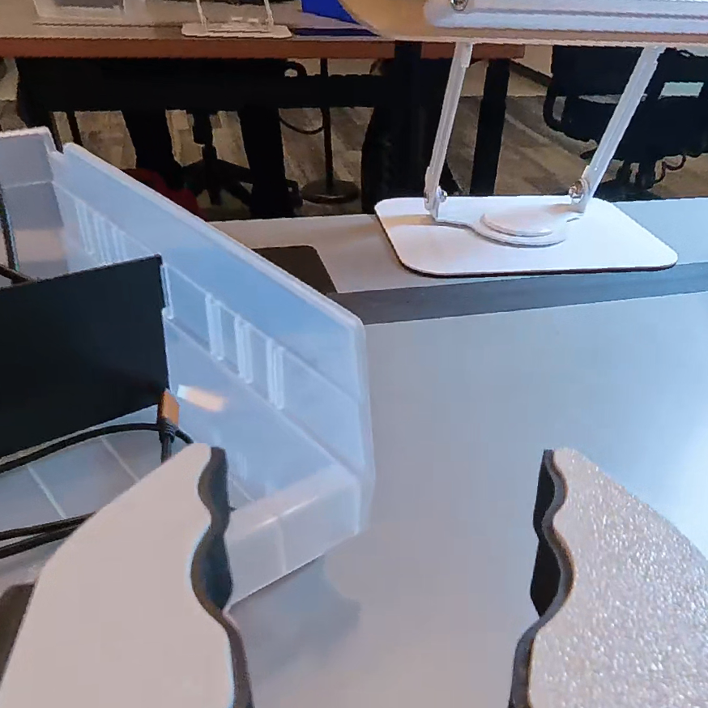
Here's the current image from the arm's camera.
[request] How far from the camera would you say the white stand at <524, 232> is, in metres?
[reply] about 0.556 metres
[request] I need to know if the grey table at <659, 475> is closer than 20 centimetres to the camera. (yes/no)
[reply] no
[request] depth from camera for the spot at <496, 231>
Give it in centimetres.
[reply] about 56.2 centimetres
